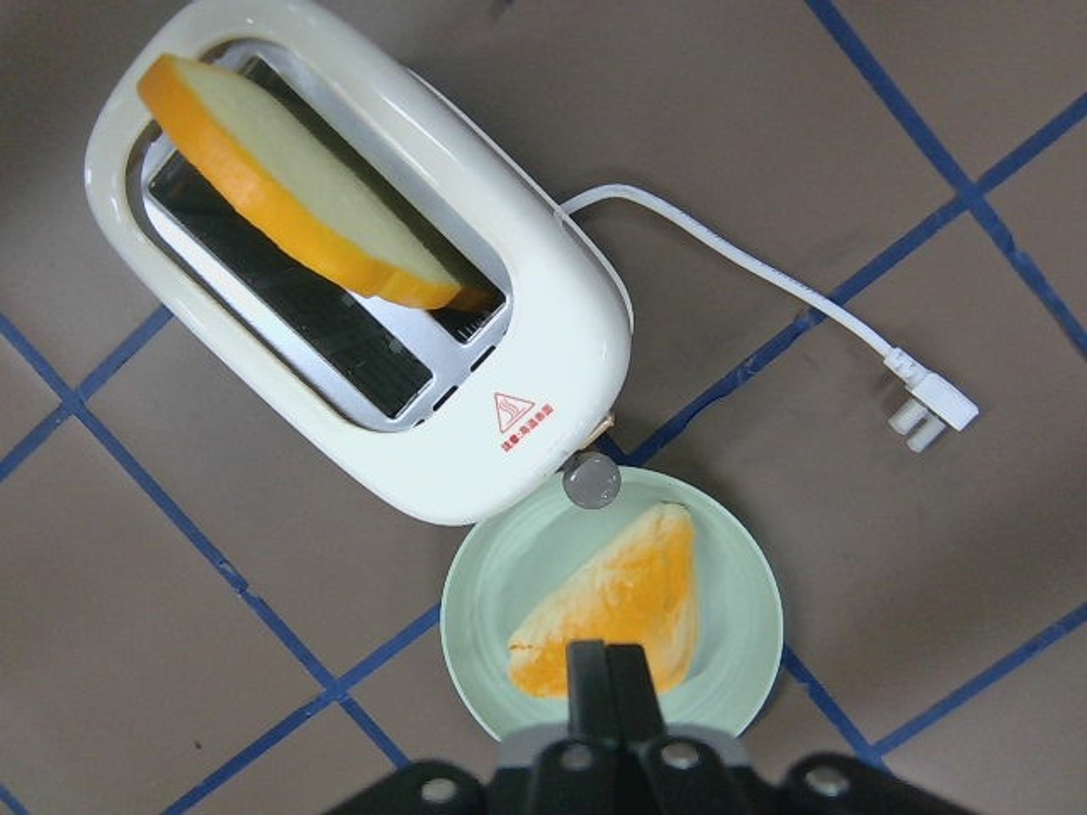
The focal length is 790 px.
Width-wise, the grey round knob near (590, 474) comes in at 0.9 inches.
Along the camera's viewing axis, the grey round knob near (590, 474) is 12.9 inches out.
